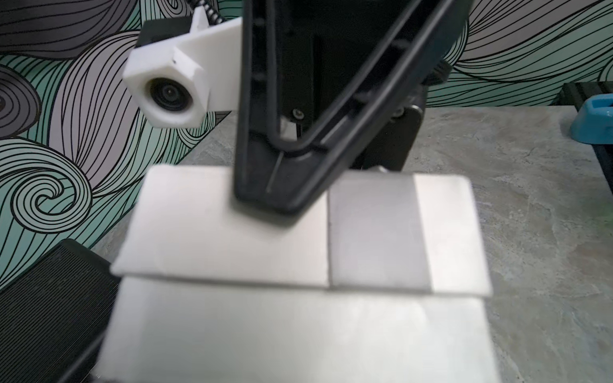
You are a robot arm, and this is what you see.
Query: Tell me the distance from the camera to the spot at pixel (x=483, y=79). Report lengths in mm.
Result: 547
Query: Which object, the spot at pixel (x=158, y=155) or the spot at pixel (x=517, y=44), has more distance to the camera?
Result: spot at pixel (x=158, y=155)
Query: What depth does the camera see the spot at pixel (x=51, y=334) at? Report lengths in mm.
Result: 267
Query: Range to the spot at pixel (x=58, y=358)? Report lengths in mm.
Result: 246
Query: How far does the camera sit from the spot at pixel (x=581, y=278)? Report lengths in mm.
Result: 267
